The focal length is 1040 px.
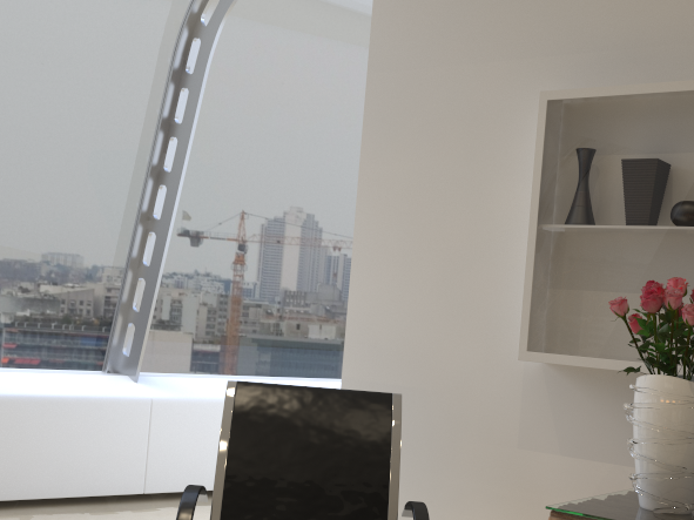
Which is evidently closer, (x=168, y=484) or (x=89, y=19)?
(x=89, y=19)

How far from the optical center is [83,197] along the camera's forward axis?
6178mm

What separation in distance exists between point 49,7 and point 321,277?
2.63 m

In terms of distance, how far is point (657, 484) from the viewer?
2.79m

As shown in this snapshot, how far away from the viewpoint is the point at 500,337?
377 centimetres

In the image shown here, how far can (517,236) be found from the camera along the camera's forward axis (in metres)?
3.77

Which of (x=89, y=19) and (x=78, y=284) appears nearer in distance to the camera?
(x=89, y=19)

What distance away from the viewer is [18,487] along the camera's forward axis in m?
5.71

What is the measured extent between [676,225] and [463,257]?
35.5 inches

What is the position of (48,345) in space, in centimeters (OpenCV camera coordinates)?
(-180, 52, 632)

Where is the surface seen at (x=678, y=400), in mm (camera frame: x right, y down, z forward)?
(890, 379, 2768)

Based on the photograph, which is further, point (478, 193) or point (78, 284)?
point (78, 284)

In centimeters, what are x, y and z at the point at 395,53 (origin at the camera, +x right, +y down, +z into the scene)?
(19, -82, 419)

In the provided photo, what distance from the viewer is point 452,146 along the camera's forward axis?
13.1 feet

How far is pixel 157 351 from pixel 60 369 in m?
0.65

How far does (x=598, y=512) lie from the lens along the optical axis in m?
2.72

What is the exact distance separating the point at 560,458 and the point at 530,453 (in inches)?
4.7

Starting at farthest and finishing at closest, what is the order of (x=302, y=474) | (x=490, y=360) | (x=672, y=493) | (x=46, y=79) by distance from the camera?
(x=46, y=79) > (x=490, y=360) > (x=302, y=474) > (x=672, y=493)

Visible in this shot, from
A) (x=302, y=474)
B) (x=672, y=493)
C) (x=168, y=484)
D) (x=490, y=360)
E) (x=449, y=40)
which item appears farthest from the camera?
(x=168, y=484)

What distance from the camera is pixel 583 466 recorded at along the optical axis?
3.52 metres

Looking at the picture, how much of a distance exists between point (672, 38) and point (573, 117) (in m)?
0.42

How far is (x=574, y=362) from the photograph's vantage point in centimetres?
340

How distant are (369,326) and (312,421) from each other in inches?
25.7
